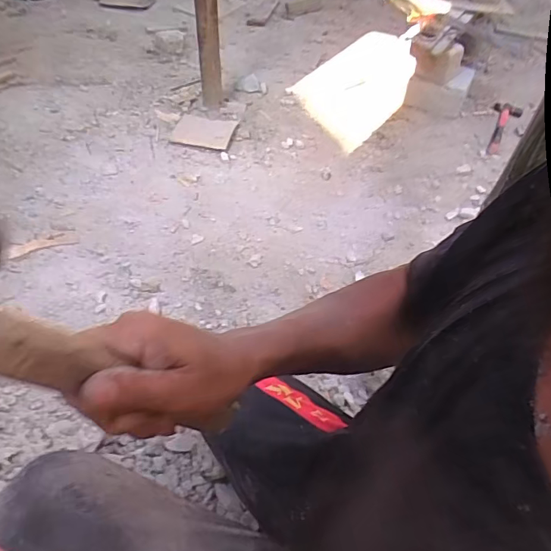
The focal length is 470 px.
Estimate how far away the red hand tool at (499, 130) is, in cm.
160.3
